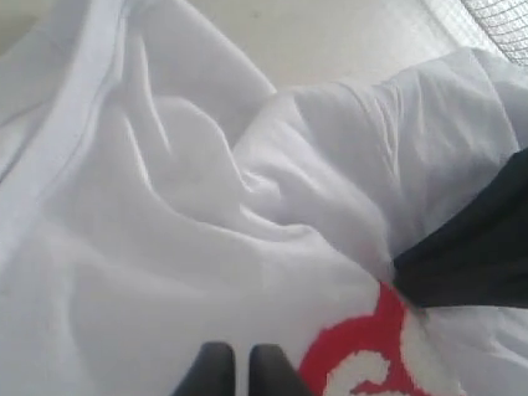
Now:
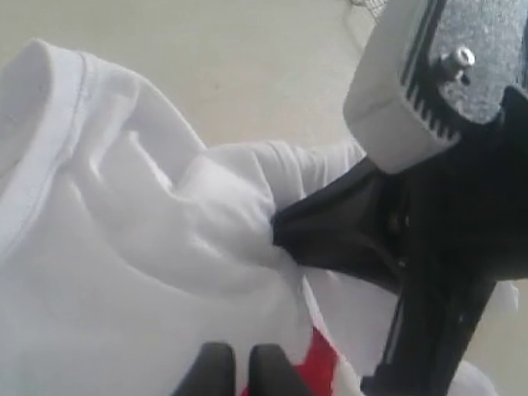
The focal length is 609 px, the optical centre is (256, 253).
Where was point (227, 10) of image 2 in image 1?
out of view
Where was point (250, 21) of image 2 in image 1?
out of view
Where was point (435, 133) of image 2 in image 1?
moved
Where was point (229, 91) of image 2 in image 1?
[270, 24]
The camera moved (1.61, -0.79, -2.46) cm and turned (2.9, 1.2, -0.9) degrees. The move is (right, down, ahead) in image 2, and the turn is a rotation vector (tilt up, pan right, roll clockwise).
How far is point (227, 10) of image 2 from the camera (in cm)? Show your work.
Same point in image 1: out of view, so can't triangulate
Estimated depth ≈ 33.2 cm
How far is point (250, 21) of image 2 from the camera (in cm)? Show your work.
Same point in image 1: out of view, so can't triangulate
Estimated depth ≈ 33.9 cm
